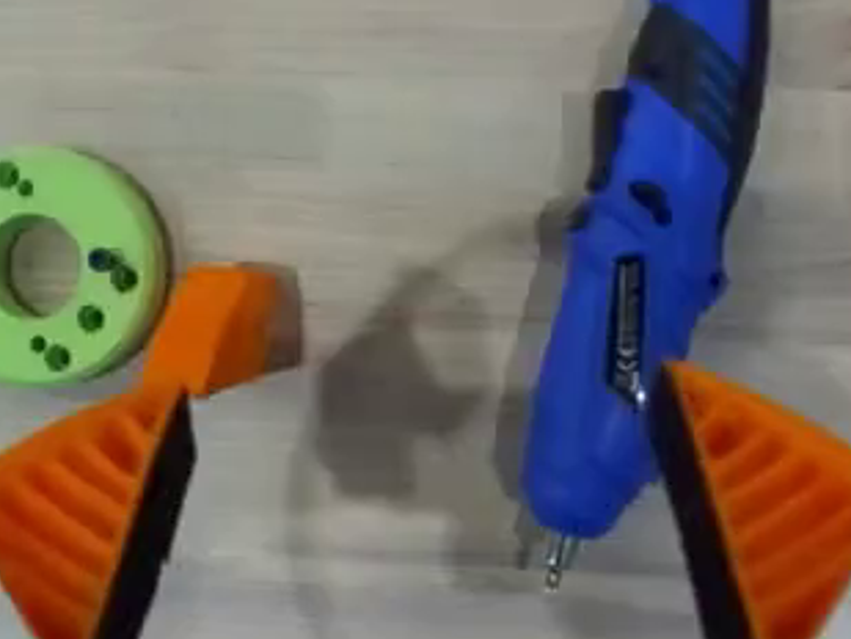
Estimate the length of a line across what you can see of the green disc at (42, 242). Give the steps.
True size ≈ 8.6 cm
Edge pixels: (42, 147), (42, 384)
Size in pixels = 384 - 147 = 237 px
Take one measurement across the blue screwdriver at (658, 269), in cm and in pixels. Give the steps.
True size ≈ 5.4 cm
Edge pixels: (569, 251), (723, 283)
Size in pixels = √((723 - 569)² + (283 - 251)²) = 157 px
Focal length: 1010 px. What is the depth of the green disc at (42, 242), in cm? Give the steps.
Distance from the camera = focal length × true size / size in pixels = 1010 × 8.6 / 237 = 36.6 cm
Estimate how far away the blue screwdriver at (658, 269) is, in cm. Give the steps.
Distance from the camera = focal length × true size / size in pixels = 1010 × 5.4 / 157 = 34.7 cm
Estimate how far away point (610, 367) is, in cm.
32.7
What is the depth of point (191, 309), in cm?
31.3
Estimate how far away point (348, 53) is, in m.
0.373
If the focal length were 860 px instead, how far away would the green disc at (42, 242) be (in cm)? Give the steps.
Distance from the camera = focal length × true size / size in pixels = 860 × 8.6 / 237 = 31.2 cm
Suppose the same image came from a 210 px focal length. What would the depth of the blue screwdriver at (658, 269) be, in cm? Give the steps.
Distance from the camera = focal length × true size / size in pixels = 210 × 5.4 / 157 = 7.2 cm
